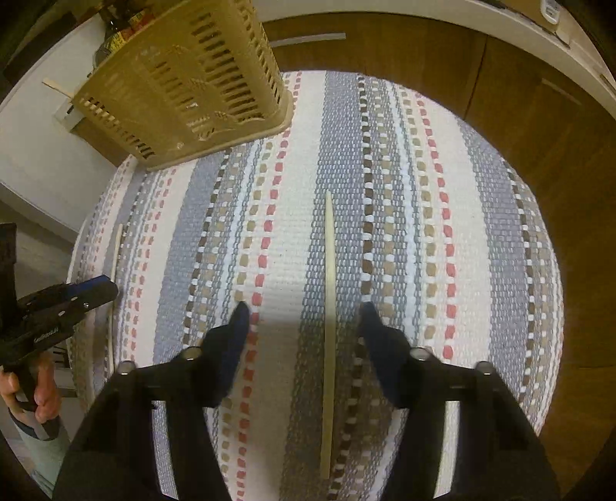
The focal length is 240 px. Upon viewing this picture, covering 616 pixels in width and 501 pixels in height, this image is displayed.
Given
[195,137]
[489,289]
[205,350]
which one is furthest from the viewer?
[195,137]

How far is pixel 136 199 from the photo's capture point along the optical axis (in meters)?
0.222

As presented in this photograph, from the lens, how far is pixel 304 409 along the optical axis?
124 millimetres

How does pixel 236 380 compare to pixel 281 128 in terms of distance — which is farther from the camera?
pixel 281 128

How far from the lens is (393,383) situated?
0.071 metres

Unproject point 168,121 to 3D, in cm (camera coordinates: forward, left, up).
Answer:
(16.2, 12.3, 11.6)

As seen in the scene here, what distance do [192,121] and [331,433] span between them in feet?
0.854

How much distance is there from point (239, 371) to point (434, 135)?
0.233 metres

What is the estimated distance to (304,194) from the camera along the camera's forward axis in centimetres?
16.8

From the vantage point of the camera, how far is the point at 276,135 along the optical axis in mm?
194

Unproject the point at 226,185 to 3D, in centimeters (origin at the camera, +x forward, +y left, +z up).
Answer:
(18.9, 6.8, 5.6)

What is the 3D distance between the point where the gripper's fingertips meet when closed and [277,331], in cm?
2.8

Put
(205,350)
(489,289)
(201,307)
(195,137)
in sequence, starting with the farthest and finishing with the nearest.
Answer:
(195,137), (201,307), (489,289), (205,350)

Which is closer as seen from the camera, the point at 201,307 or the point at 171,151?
the point at 201,307

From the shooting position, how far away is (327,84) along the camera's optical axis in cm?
20.4

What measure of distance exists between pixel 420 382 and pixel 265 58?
0.218 m

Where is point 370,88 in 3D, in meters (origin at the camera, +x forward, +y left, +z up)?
(0.189, -0.064, 0.160)

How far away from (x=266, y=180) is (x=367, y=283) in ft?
0.360

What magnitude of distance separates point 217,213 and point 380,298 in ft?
0.456

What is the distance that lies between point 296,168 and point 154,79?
139 millimetres

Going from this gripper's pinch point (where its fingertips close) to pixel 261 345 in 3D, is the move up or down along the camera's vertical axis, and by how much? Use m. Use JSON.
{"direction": "down", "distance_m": 0.024}

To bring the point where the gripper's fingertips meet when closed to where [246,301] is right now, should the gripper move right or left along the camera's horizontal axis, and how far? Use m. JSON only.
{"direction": "left", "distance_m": 0.042}

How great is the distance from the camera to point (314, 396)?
12.6 cm

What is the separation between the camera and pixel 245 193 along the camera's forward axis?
7.14 inches

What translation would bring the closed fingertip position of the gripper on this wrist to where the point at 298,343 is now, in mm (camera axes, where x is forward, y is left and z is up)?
(9, 6, -20)

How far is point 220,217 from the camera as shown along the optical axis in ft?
0.591
